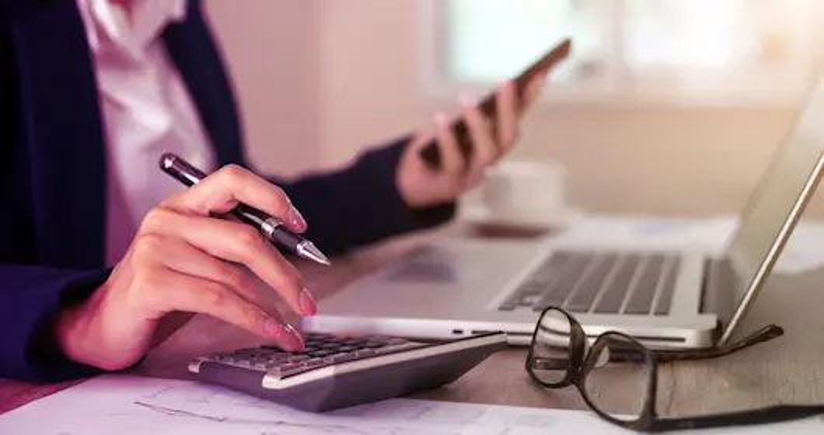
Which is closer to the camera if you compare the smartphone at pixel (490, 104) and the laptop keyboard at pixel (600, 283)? The laptop keyboard.
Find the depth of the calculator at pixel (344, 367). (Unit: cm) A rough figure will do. 82 cm.
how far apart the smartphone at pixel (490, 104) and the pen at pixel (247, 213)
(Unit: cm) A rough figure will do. 45 cm.
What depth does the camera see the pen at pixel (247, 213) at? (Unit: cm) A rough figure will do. 89 cm.
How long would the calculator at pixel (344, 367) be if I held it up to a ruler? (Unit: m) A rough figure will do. 0.16 m.
